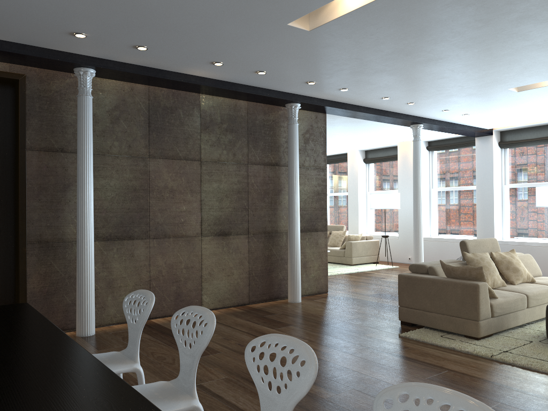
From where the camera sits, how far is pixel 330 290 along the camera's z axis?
7928mm

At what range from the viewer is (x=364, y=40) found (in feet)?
15.3

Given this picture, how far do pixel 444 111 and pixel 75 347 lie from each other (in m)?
7.37

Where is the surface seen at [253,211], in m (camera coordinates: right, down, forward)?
(-0.29, 0.08, 6.82)

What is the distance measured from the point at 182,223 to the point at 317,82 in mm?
2530

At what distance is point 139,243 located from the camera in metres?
5.79

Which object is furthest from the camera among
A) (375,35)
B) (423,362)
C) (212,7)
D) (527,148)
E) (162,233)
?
(527,148)

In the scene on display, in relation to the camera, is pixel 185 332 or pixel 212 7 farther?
pixel 212 7

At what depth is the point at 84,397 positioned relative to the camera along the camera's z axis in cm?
153

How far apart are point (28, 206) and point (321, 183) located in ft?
13.9

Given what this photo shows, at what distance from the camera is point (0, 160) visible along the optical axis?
5123mm

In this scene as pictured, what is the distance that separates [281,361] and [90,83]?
357cm

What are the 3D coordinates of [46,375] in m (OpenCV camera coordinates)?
(-0.83, 0.62, 1.74)

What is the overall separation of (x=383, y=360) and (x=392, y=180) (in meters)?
8.90

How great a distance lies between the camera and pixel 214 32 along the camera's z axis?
4.41 metres

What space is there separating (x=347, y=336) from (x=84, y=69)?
4015 mm

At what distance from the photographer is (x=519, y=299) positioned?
5195 millimetres

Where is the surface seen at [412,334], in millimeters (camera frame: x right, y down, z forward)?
(1448, 1353, 4967)

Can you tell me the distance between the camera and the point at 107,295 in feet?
18.2

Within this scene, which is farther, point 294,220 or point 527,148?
point 527,148

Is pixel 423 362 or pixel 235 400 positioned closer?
pixel 235 400

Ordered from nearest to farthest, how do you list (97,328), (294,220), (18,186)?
(18,186) → (97,328) → (294,220)

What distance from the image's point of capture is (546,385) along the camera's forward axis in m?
3.58
